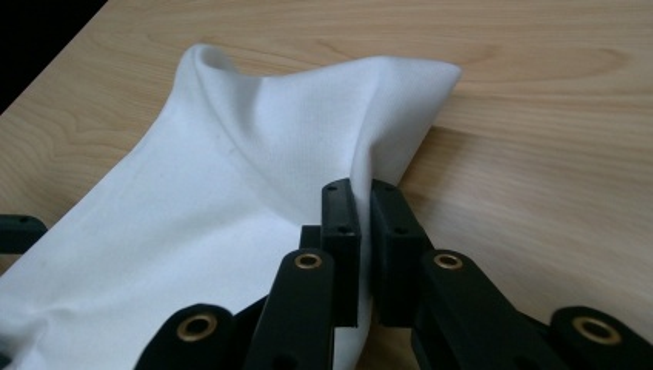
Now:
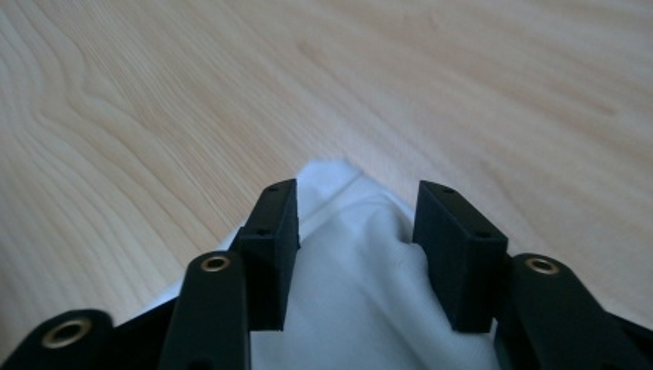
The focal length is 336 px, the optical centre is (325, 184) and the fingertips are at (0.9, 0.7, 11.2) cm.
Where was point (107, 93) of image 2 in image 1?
[90, 126]
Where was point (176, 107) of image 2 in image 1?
[133, 110]
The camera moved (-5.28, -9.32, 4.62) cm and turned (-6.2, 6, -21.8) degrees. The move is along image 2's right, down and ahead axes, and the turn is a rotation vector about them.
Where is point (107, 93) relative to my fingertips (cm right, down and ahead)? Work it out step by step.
Same point in image 1: (90, 126)
Lens distortion: small
With the camera's turn undone = (90, 126) rotated by (6.2, -6, 21.8) degrees = (75, -20)
Parallax in y = -20 - 93 = -113 px
Pixels from centre = -20 - 184 = -204 px
Depth = (focal length · move down - pixels from centre · move ahead) / parallax = (336 · (-9.32) - (-204) · 4.62) / (-113) = (-3131.52 - (-942.48)) / (-113) = -2189.04 / (-113) = 19.4 cm
Right of the camera ≈ -12.8 cm
Down from the camera ≈ -5.3 cm
From the fingertips = (right, down, depth) - fingertips = (-12.8, -5.3, 19.4) - (0.9, 0.7, 11.2) = (-13.7, -6.0, 8.2) cm
Between the fingers? no
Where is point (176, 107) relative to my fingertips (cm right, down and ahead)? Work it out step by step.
Same point in image 1: (133, 110)
Lens distortion: small
With the camera's turn undone = (133, 110) rotated by (6.2, -6, 21.8) degrees = (129, -16)
Parallax in y = -16 - 107 = -123 px
Pixels from centre = -16 - 184 = -200 px
Depth = (focal length · move down - pixels from centre · move ahead) / parallax = (336 · (-9.32) - (-200) · 4.62) / (-123) = (-3131.52 - (-924)) / (-123) = -2207.52 / (-123) = 17.9 cm
Right of the camera = (x - centre x) · depth / focal length = (176 - 325) · 17.9 / 336 = -7.9 cm
Down from the camera = (y - centre y) · depth / focal length = (107 - 184) · 17.9 / 336 = -4.1 cm
From the fingertips = (right, down, depth) - fingertips = (-7.9, -4.1, 17.9) - (0.9, 0.7, 11.2) = (-8.8, -4.8, 6.7) cm
Between the fingers? no
